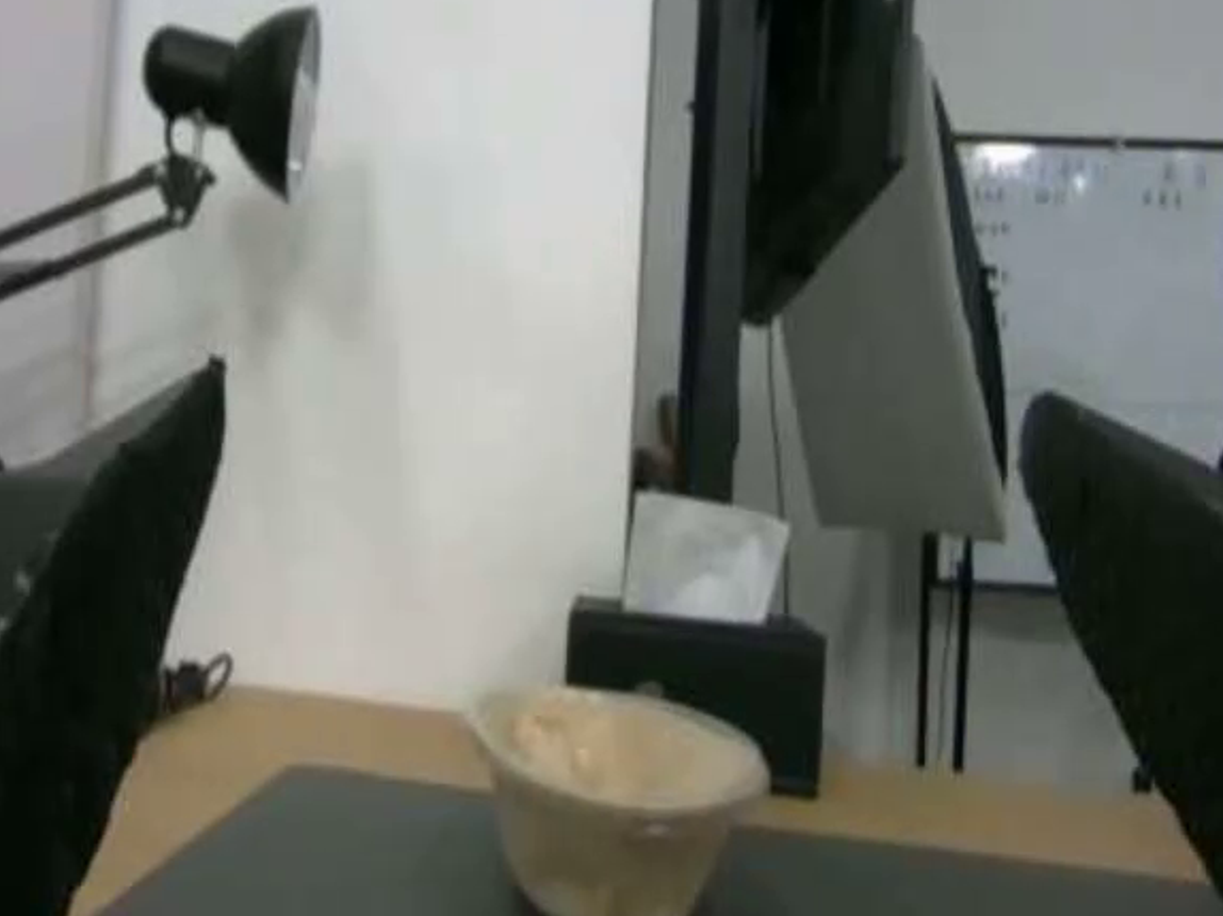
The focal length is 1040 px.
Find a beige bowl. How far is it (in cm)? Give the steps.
Position in the image: (586, 848)
Edge pixels: (470, 721), (713, 866)
Size in the image = sqrt((713 - 470)^2 + (866 - 721)^2) = 283 px
Real size ≈ 14.2 cm
Depth = focal length * real size / size in the image = 1040 * 14.2 / 283 = 52.2 cm
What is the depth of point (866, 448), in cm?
207.6
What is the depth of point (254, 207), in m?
1.017
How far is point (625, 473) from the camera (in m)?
0.967
